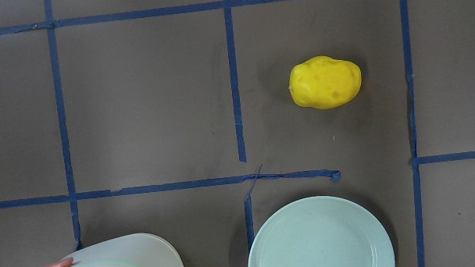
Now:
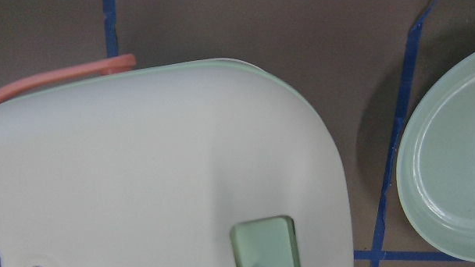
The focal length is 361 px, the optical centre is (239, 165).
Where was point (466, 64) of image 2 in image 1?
[276, 217]
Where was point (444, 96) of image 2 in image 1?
[270, 235]
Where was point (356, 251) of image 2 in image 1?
out of view
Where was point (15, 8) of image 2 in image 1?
[22, 215]
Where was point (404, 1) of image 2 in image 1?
[237, 186]
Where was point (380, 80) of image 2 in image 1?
[234, 229]
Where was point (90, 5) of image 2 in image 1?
[63, 209]
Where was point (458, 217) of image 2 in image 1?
out of view
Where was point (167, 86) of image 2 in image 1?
out of view
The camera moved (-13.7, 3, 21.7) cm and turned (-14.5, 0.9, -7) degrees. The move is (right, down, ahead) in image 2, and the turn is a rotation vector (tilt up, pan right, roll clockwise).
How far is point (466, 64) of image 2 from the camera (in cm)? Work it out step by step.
Match in image 1: (276, 217)
Lens distortion: small
With the camera's turn undone = (276, 217) rotated by (14.5, -0.9, 7) degrees = (269, 129)
Parallax in x = 269 - 466 = -197 px
Pixels from centre = 269 - 239 = 30 px
Depth = (focal length × move right - pixels from centre × move ahead) / parallax = (361 × (-13.7) - 30 × 21.7) / (-197) = (-4945.7 - 651) / (-197) = -5596.7 / (-197) = 28.4 cm
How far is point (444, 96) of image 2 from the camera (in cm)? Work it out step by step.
Match in image 1: (270, 235)
Lens distortion: small
With the camera's turn undone = (270, 235) rotated by (14.5, -0.9, 7) degrees = (261, 146)
Parallax in x = 261 - 444 = -183 px
Pixels from centre = 261 - 239 = 22 px
Depth = (focal length × move right - pixels from centre × move ahead) / parallax = (361 × (-13.7) - 22 × 21.7) / (-183) = (-4945.7 - 477.4) / (-183) = -5423.1 / (-183) = 29.6 cm
